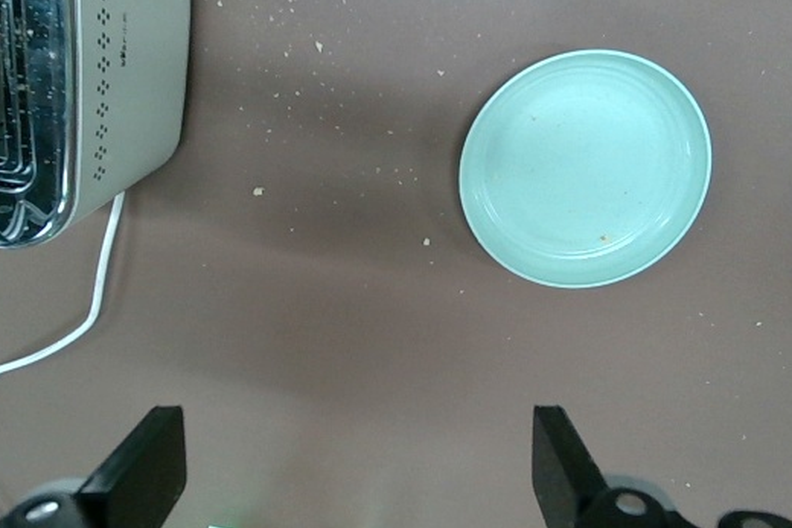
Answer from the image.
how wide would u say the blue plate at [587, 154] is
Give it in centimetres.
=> 19.7
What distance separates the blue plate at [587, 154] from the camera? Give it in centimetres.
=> 48.1
